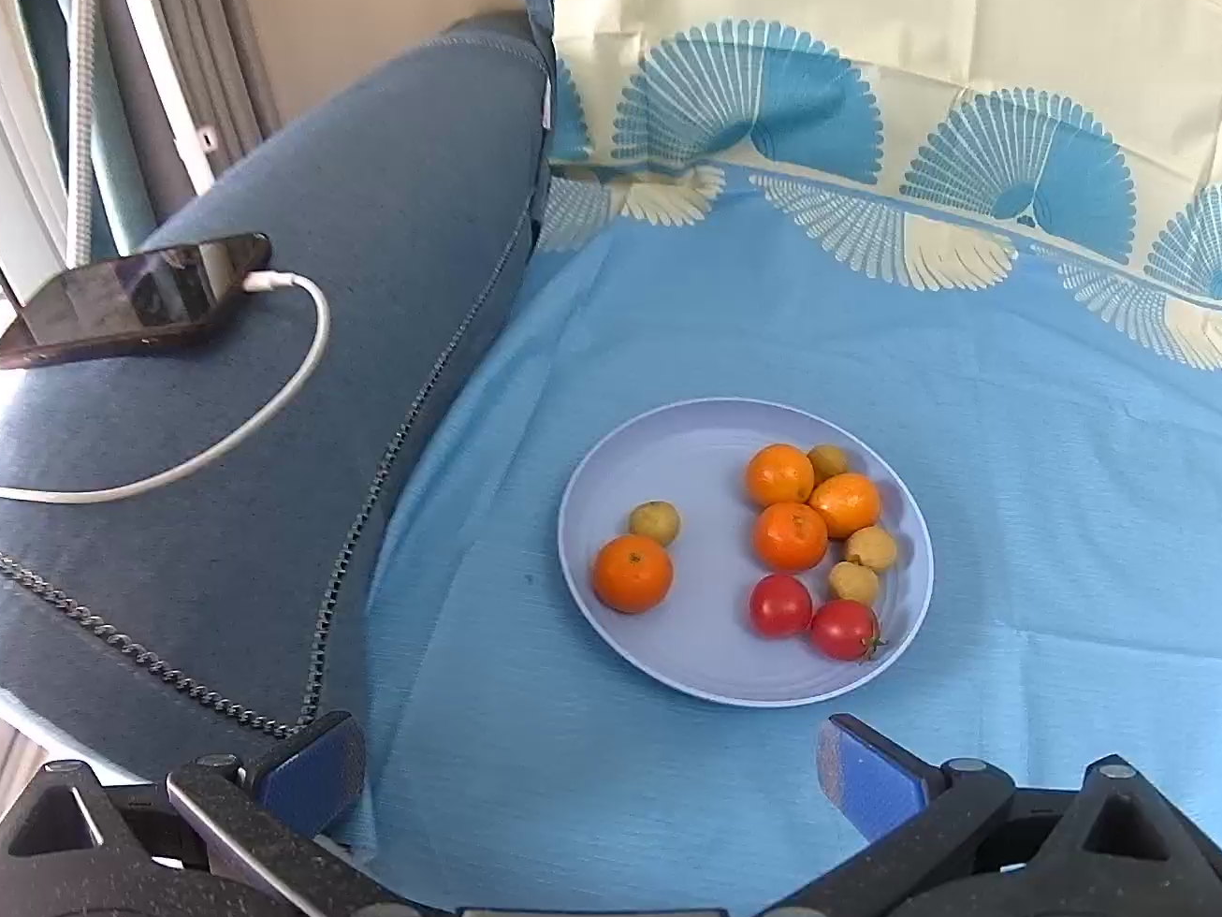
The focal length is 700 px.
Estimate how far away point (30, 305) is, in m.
0.261
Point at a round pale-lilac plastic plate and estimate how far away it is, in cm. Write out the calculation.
Location: (672, 657)
Edge pixels: (560, 509), (930, 596)
Span in pixels = sqrt((930 - 560)^2 + (596 - 509)^2) = 380 px
True span: about 19.1 cm
Distance from the camera = focal length * true span / span in pixels = 700 * 19.1 / 380 = 35.2 cm
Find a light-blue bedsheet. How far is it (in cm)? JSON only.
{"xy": [1037, 451], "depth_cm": 39.5}
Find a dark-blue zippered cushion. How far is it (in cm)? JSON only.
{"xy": [241, 507], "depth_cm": 24.4}
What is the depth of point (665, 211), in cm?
55.0
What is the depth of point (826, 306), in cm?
47.7
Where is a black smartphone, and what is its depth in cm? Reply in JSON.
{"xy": [134, 301], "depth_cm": 24.8}
